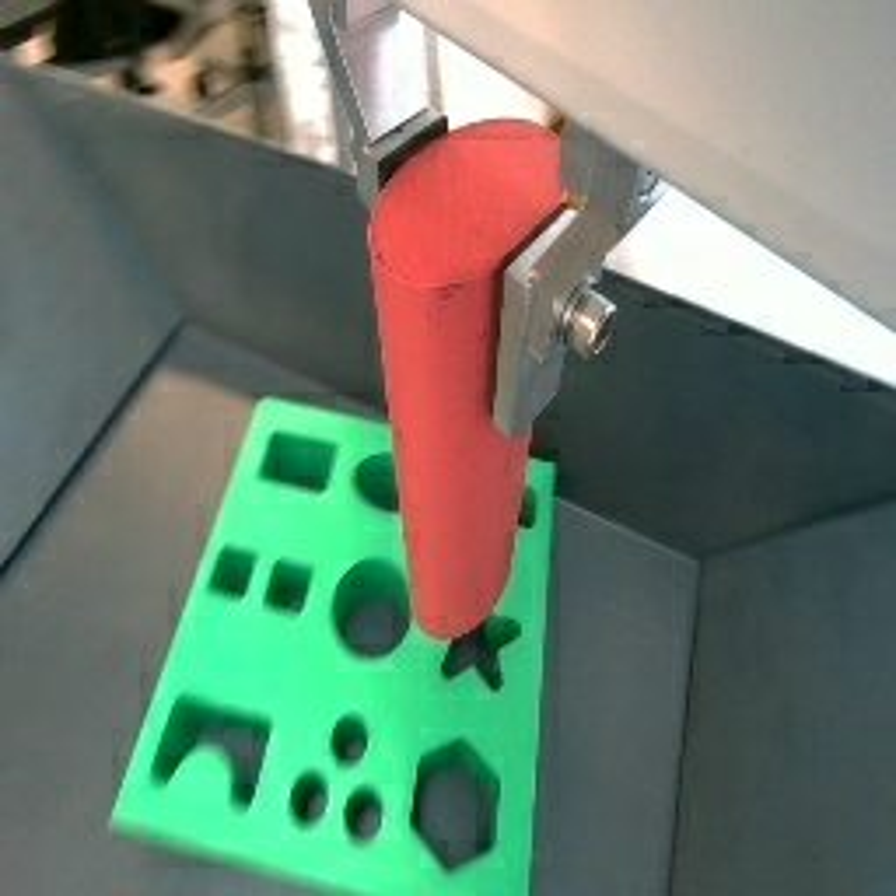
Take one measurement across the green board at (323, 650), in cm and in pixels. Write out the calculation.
True size ≈ 22.7 cm
Opposite edges: (182, 616), (536, 701)
Size in the image = √((536 − 182)² + (701 − 616)²) = 364 px
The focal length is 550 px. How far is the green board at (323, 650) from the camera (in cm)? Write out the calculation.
Distance = focal length × true size / size in the image = 550 × 22.7 / 364 = 34.3 cm
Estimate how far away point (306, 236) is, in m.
0.432
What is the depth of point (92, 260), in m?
0.473
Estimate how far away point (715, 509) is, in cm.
40.6
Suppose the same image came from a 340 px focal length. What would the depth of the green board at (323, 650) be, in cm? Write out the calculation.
Distance = focal length × true size / size in the image = 340 × 22.7 / 364 = 21.2 cm
